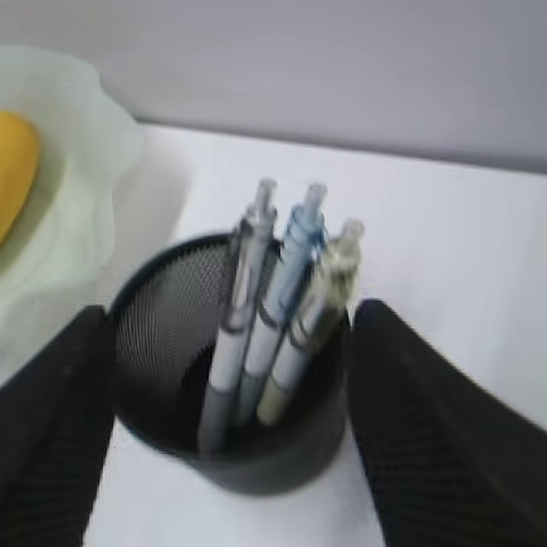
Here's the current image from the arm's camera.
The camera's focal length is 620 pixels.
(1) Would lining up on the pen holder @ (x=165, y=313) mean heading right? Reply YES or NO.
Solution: NO
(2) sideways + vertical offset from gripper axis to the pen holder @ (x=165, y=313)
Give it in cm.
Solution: It's 2.5 centimeters to the left and 6.0 centimeters down in the gripper's frame.
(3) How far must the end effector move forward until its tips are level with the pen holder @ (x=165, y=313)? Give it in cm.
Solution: The pen holder @ (x=165, y=313): 10.8 centimeters.
